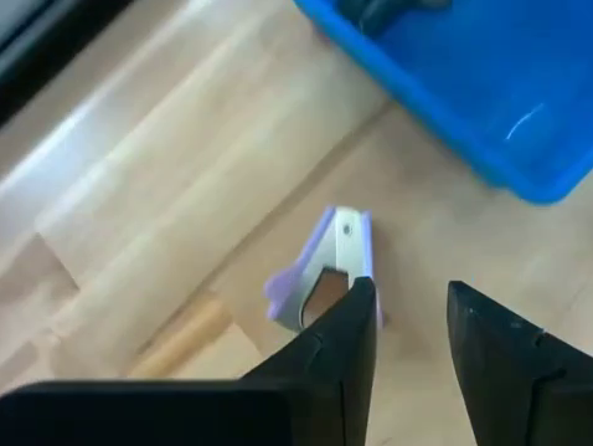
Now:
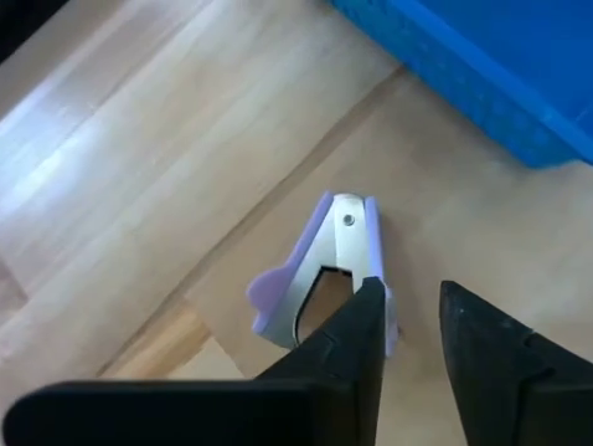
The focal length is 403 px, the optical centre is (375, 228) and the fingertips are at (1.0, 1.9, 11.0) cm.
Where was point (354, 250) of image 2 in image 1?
[350, 254]
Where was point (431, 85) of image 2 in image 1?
[415, 115]
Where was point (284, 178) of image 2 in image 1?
[292, 191]
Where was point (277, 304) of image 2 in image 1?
[287, 296]
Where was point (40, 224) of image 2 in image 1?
[87, 226]
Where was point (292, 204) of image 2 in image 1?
[299, 213]
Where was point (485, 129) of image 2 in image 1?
[460, 155]
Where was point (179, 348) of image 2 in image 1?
[206, 330]
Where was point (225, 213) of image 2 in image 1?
[243, 219]
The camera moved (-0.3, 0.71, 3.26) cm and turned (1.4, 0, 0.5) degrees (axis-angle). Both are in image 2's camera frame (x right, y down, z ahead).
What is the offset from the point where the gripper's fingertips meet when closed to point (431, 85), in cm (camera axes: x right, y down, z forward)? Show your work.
Match in image 1: (415, 115)
Lens distortion: small
Corrected for the turn = (415, 115) rotated by (-1.4, 0, -0.5) degrees = (414, 125)
Parallax in y = 125 - 85 = 40 px
Pixels from centre = 125 - 228 = -103 px
Depth = (focal length * move down - pixels from centre * move ahead) / parallax = (403 * 0.71 - (-103) * 3.26) / 40 = (286.13 - (-335.78)) / 40 = 621.91 / 40 = 15.5 cm
Right of the camera = (x - centre x) * depth / focal length = (431 - 375) * 15.5 / 403 = 2.2 cm
Down from the camera = (y - centre y) * depth / focal length = (85 - 228) * 15.5 / 403 = -5.5 cm
From the fingertips = (right, down, depth) - fingertips = (2.2, -5.5, 15.5) - (1.0, 1.9, 11.0) = (1.2, -7.4, 4.5) cm
Between the fingers? no
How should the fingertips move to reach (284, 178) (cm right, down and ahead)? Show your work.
Match in image 1: (292, 191)
Lens distortion: small
Corrected for the turn = (292, 191) rotated by (-1.4, 0, -0.5) degrees = (292, 202)
Parallax in y = 202 - 178 = 24 px
Pixels from centre = 202 - 228 = -26 px
Depth = (focal length * move down - pixels from centre * move ahead) / parallax = (403 * 0.71 - (-26) * 3.26) / 24 = (286.13 - (-84.76)) / 24 = 370.89 / 24 = 15.5 cm
Right of the camera = (x - centre x) * depth / focal length = (284 - 375) * 15.5 / 403 = -3.5 cm
Down from the camera = (y - centre y) * depth / focal length = (178 - 228) * 15.5 / 403 = -1.9 cm
From the fingertips = (right, down, depth) - fingertips = (-3.5, -1.9, 15.5) - (1.0, 1.9, 11.0) = (-4.5, -3.8, 4.5) cm
Between the fingers? no
